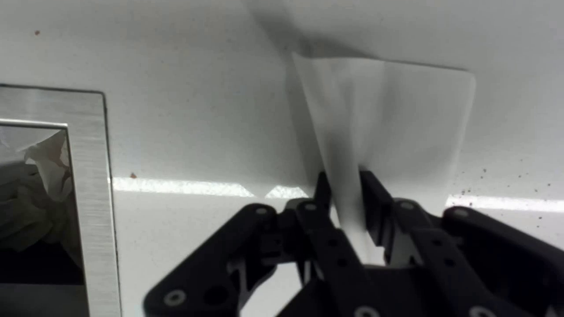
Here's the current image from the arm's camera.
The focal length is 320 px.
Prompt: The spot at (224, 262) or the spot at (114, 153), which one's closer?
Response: Of the spot at (114, 153) and the spot at (224, 262), nearest the camera position is the spot at (224, 262).

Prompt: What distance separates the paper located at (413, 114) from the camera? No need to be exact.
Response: From the lens, the paper located at (413, 114) is about 159mm away.

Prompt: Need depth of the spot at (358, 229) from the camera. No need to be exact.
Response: The photo places the spot at (358, 229) at a depth of 167mm.

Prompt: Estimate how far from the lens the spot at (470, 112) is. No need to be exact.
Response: In camera coordinates, the spot at (470, 112) has a depth of 161mm.

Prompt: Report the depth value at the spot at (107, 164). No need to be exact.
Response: Relative to the camera, the spot at (107, 164) sits at a depth of 158mm.

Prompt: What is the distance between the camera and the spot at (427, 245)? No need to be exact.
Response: From the lens, the spot at (427, 245) is about 97mm away.

